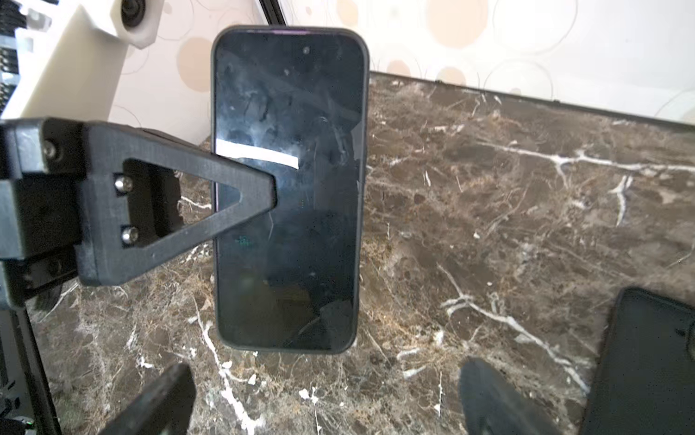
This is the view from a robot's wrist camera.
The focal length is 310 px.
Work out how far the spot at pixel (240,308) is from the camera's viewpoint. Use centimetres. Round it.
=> 16
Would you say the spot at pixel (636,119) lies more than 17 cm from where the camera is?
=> Yes.
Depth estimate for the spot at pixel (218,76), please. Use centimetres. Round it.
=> 14
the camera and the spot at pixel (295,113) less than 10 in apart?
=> Yes.
